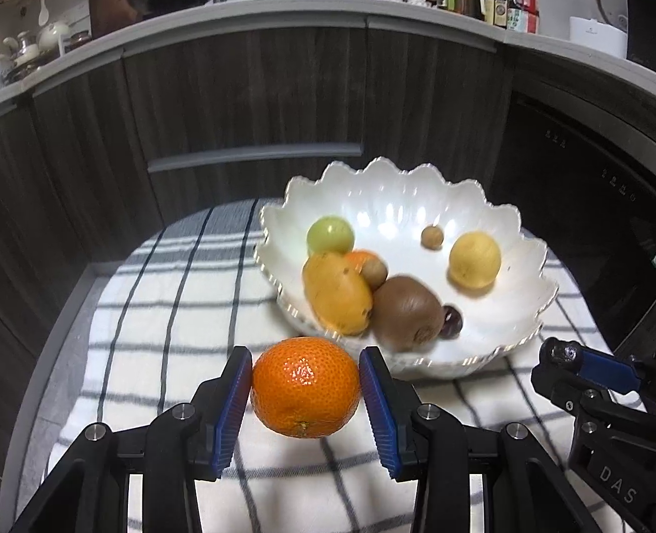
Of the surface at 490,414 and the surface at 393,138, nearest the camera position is the surface at 490,414.
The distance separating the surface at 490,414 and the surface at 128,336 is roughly 13.1 inches.
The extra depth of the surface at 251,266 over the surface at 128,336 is 3.2 inches.
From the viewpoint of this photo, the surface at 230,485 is 6.3 inches away.
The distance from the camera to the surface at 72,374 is 26.0 inches.
